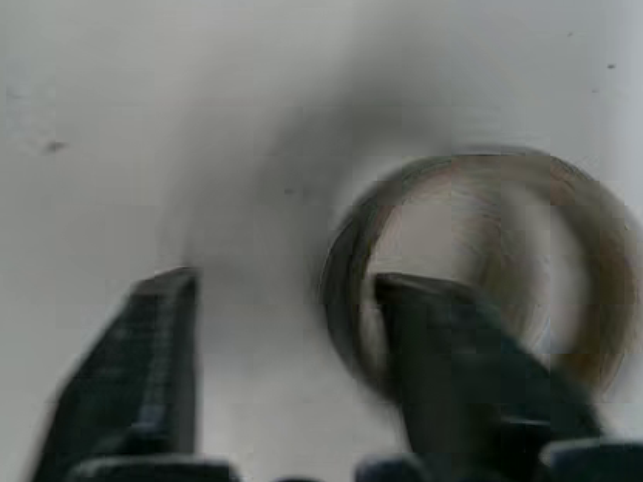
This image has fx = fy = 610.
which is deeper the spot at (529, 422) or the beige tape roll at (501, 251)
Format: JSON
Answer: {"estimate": "beige tape roll at (501, 251)"}
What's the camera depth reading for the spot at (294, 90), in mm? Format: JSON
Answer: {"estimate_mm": 109}
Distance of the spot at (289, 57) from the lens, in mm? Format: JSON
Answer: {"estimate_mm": 109}
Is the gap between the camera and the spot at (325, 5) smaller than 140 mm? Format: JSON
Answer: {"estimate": true}
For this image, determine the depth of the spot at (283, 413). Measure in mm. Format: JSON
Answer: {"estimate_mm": 99}
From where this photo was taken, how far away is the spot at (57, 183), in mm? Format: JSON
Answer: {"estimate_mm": 96}
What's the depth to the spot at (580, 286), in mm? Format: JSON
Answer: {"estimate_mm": 120}
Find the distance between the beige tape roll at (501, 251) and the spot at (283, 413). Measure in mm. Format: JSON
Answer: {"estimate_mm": 53}
